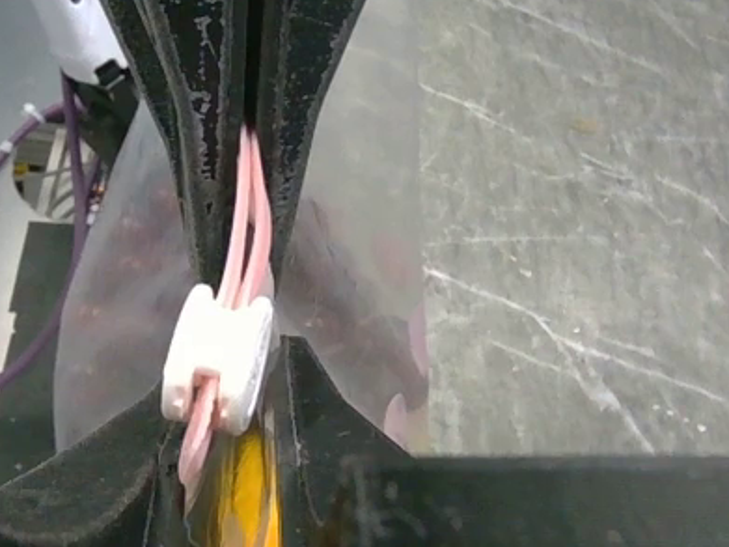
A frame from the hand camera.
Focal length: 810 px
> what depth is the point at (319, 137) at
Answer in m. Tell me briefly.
Measured from the camera, the point at (319, 137) is 0.586 m away.
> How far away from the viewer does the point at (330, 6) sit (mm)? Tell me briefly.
The point at (330, 6) is at a depth of 107 mm.
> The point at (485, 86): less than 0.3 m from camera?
no
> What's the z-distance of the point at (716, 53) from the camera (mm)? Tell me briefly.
In camera coordinates, the point at (716, 53) has a depth of 648 mm.
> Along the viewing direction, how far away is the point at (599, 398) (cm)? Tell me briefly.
The point at (599, 398) lies at roughly 53.5 cm from the camera.
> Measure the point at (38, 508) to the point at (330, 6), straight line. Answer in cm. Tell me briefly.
Measured in 3D, the distance from the point at (38, 508) to the point at (330, 6) is 7.2 cm.
